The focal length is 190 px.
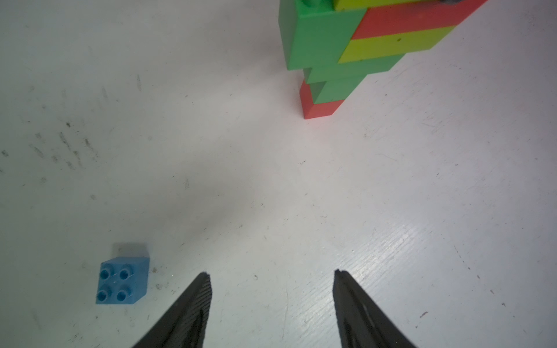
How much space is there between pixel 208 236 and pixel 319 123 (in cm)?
16.1

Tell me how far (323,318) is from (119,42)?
35.0 centimetres

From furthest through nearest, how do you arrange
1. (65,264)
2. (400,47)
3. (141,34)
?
(141,34)
(65,264)
(400,47)

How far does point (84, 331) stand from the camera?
178 mm

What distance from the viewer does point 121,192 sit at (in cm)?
19.6

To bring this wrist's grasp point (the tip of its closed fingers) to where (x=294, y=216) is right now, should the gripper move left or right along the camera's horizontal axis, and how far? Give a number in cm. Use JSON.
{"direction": "right", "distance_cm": 1.9}

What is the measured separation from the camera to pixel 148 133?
0.676ft

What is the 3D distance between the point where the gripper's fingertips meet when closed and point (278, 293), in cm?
11.3

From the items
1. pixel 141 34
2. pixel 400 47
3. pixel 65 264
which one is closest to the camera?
pixel 400 47

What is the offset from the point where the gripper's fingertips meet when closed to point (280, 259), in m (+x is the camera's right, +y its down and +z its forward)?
(0.005, 0.032, 0.099)

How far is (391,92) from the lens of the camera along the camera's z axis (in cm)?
22.8

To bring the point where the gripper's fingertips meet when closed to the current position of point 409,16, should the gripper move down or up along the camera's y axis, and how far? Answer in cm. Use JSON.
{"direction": "up", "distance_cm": 11.7}

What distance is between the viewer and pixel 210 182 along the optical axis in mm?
202

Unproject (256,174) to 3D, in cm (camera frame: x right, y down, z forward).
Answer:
(-2.0, 0.3, 20.6)

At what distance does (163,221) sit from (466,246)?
0.316 meters

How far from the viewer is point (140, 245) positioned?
0.190 metres

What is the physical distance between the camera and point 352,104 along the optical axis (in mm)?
223

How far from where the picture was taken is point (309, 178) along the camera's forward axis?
0.682ft

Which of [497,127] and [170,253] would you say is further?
[497,127]

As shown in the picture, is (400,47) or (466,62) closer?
(400,47)

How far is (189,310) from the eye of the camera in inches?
2.85

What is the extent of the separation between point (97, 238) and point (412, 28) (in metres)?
0.288

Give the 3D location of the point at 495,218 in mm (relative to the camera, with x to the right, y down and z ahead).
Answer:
(241, 48, 213)

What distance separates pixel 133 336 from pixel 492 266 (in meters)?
0.363

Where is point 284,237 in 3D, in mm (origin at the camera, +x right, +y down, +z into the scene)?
(9, 63, 198)

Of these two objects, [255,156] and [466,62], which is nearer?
[255,156]

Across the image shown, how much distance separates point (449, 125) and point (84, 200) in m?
0.399
